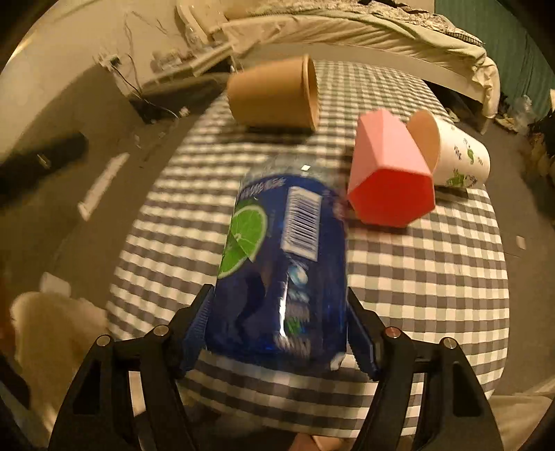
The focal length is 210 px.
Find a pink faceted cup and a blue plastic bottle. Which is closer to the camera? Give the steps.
Pink faceted cup: at (388, 173), depth ≈ 11.3 cm
Blue plastic bottle: at (281, 263), depth ≈ 8.7 cm
Depths: 8.7 < 11.3
Closer: blue plastic bottle
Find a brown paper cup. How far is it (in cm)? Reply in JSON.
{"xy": [274, 97], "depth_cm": 17.8}
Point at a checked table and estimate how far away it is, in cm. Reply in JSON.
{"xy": [416, 277], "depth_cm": 13.2}
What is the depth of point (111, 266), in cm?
43.4
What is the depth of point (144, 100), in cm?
67.6
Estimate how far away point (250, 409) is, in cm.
10.7
